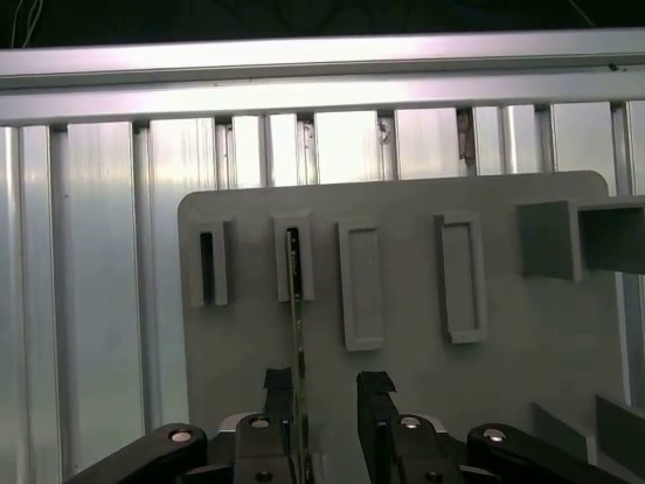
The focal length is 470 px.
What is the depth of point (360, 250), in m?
0.208
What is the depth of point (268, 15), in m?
1.064
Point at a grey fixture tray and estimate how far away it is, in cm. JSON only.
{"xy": [420, 294], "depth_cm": 21.7}
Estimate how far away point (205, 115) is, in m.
0.226
